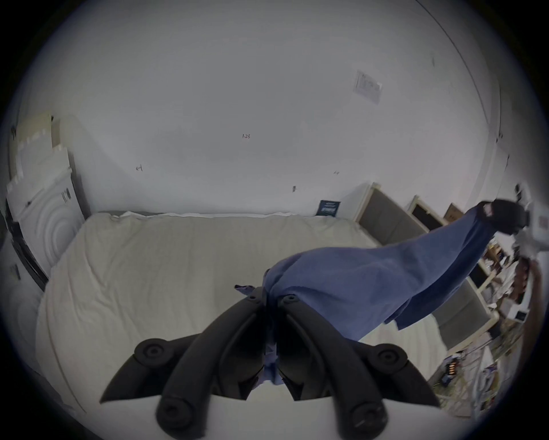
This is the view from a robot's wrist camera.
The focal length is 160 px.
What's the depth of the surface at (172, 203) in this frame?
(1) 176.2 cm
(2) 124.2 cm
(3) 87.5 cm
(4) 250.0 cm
(3)
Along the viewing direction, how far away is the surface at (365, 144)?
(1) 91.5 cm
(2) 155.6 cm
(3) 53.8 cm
(1)
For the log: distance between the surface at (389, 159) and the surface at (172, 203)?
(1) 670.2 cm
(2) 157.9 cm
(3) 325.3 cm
(2)
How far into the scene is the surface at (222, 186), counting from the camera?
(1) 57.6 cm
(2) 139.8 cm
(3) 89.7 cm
(3)
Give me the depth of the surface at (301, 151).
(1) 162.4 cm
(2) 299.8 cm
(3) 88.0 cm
(3)
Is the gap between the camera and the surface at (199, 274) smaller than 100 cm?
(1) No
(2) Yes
(2)
